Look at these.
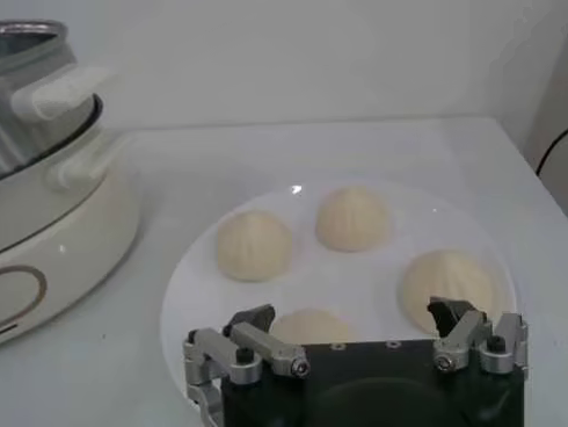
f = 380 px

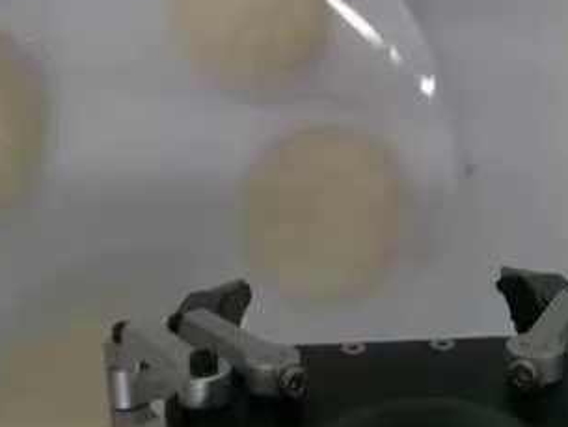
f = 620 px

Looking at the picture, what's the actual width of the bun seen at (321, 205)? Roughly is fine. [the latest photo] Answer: 9 centimeters
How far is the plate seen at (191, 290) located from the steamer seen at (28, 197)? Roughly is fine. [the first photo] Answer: 15 centimeters
